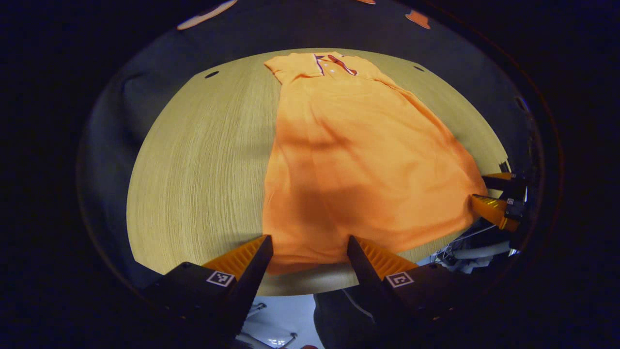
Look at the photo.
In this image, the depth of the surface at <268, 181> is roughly 170 mm.
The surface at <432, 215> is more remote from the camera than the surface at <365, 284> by 63 mm.
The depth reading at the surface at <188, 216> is 153 mm.
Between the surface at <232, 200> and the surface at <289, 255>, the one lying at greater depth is the surface at <232, 200>.
